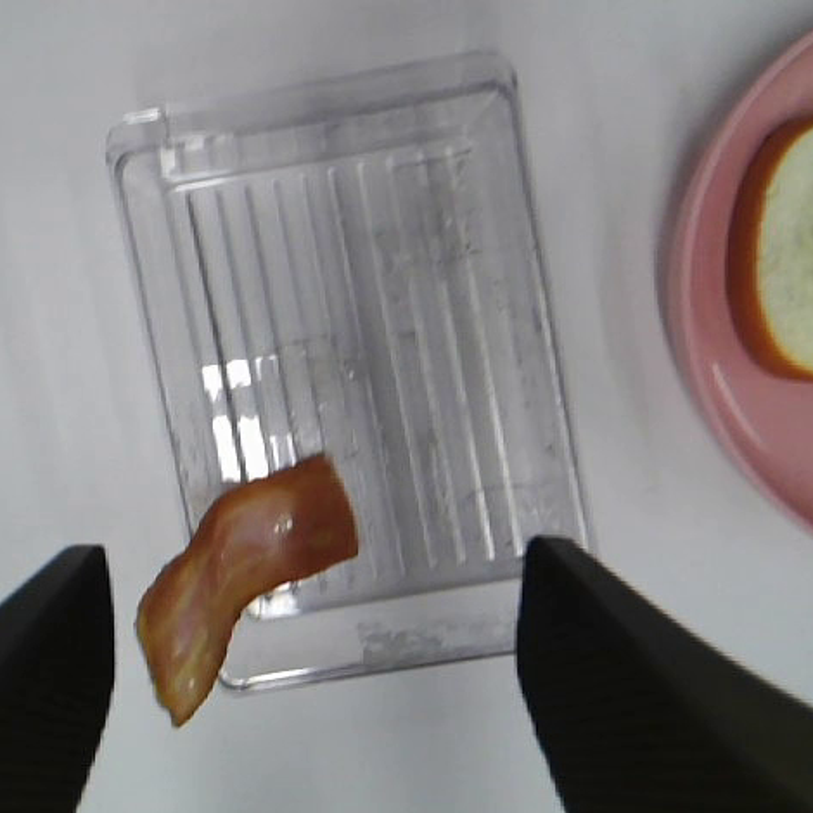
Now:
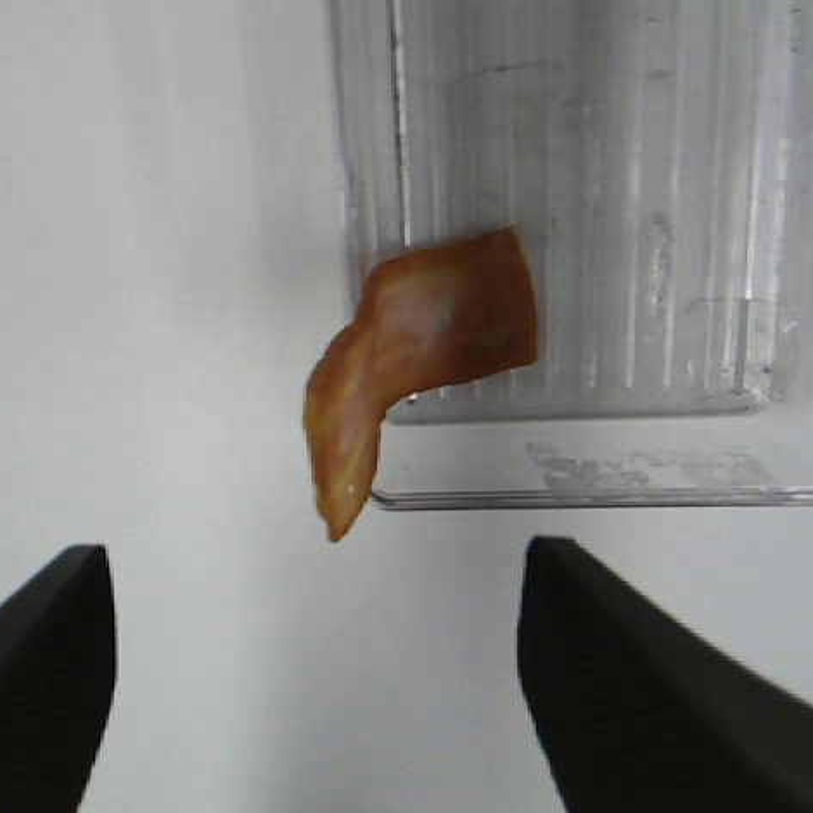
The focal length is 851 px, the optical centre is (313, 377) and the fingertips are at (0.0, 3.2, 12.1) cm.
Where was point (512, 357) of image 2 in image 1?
[340, 552]
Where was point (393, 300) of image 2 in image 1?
[238, 521]
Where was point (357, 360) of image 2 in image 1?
[191, 578]
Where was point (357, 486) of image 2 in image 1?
[198, 679]
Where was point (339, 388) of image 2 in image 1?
[171, 604]
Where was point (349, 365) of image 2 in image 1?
[181, 583]
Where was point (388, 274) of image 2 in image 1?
[229, 502]
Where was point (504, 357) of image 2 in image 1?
[333, 553]
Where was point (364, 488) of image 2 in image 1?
[206, 679]
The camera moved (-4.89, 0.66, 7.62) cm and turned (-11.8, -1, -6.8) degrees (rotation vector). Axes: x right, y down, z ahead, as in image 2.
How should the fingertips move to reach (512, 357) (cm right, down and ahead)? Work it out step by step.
Same point in image 1: (340, 552)
Lens distortion: small
Without the rotation = (340, 552) rotated by (11.8, 1, 6.8) degrees = (344, 378)
Parallax in x = 344 - 512 = -168 px
Pixels from centre = 344 - 313 = 31 px
Depth = (focal length * move right - pixels from centre * move ahead) / parallax = (851 * (-4.89) - 31 * 7.62) / (-168) = (-4161.39 - 236.22) / (-168) = -4397.61 / (-168) = 26.2 cm
Right of the camera = (x - centre x) * depth / focal length = (512 - 313) * 26.2 / 851 = 6.1 cm
Down from the camera = (y - centre y) * depth / focal length = (357 - 377) * 26.2 / 851 = -0.6 cm
From the fingertips = (right, down, depth) - fingertips = (6.1, -0.6, 26.2) - (0.0, 3.2, 12.1) = (6.1, -3.8, 14.1) cm
Between the fingers? no
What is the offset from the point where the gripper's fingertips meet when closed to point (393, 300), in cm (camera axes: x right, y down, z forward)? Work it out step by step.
Same point in image 1: (238, 521)
Lens distortion: small
Without the rotation = (238, 521) rotated by (11.8, 1, 6.8) degrees = (248, 336)
Parallax in x = 248 - 393 = -145 px
Pixels from centre = 248 - 313 = -65 px
Depth = (focal length * move right - pixels from centre * move ahead) / parallax = (851 * (-4.89) - (-65) * 7.62) / (-145) = (-4161.39 - (-495.3)) / (-145) = -3666.09 / (-145) = 25.3 cm
Right of the camera = (x - centre x) * depth / focal length = (393 - 313) * 25.3 / 851 = 2.4 cm
Down from the camera = (y - centre y) * depth / focal length = (300 - 377) * 25.3 / 851 = -2.3 cm
From the fingertips = (right, down, depth) - fingertips = (2.4, -2.3, 25.3) - (0.0, 3.2, 12.1) = (2.4, -5.5, 13.2) cm
Between the fingers? no
